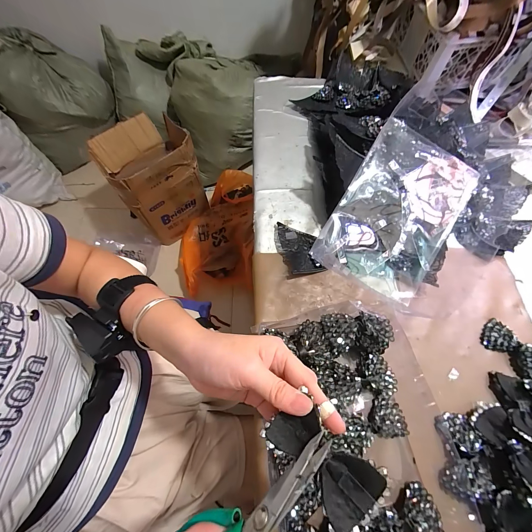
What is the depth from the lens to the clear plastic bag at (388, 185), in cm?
40.5
